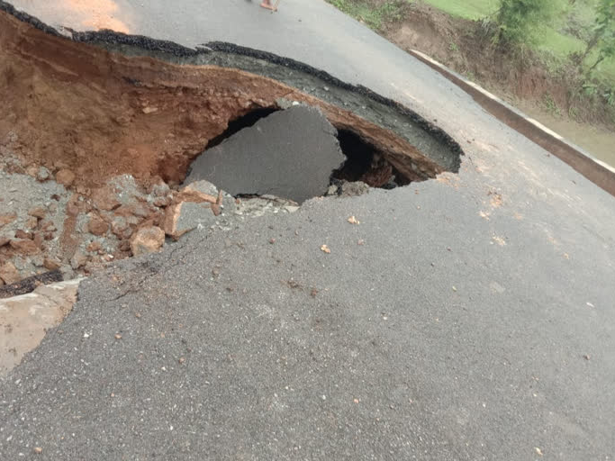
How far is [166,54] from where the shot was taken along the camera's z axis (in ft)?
14.9

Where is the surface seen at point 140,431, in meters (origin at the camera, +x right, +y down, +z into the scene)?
(-0.83, 1.01, 2.19)

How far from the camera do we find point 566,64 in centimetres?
1376

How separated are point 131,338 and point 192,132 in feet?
11.1

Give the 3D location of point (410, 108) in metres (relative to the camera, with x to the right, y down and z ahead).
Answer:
(1.43, -1.70, 6.20)

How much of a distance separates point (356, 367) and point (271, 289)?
0.80 metres

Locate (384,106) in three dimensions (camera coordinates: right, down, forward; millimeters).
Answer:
(1056, -1694, 6077)

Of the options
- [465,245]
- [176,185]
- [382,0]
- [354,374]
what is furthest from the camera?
[382,0]

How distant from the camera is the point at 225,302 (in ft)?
9.72

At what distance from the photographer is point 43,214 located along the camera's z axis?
4728 millimetres

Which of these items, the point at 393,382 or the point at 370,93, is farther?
the point at 370,93

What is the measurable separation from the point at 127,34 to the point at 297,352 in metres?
3.58

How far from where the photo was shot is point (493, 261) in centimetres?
443

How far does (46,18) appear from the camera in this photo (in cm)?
415

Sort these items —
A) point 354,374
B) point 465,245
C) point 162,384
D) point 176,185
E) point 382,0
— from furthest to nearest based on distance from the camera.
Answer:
point 382,0 > point 176,185 > point 465,245 > point 354,374 > point 162,384

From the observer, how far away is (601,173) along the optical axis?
28.8 ft

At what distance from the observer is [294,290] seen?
324cm

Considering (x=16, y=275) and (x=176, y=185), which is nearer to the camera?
(x=16, y=275)

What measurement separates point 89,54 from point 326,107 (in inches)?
109

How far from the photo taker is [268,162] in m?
5.09

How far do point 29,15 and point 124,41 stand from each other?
88cm

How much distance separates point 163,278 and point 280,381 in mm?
1056

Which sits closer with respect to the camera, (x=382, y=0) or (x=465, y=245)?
(x=465, y=245)
